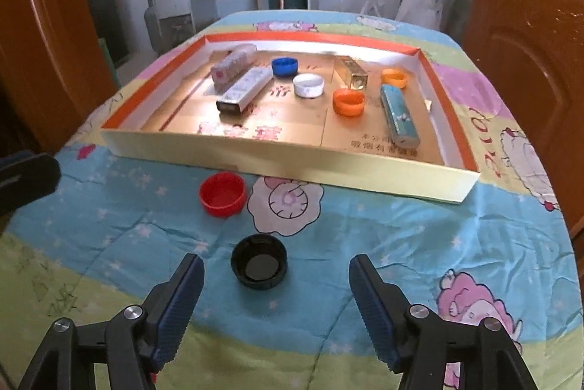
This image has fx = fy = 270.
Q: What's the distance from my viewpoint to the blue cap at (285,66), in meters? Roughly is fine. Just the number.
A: 0.27
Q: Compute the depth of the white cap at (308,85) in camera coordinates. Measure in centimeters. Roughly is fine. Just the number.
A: 24
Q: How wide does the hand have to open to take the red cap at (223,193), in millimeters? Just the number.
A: 31
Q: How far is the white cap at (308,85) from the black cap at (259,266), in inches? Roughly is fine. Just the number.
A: 7
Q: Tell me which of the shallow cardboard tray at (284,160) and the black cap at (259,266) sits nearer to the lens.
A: black cap
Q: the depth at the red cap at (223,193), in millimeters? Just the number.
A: 177
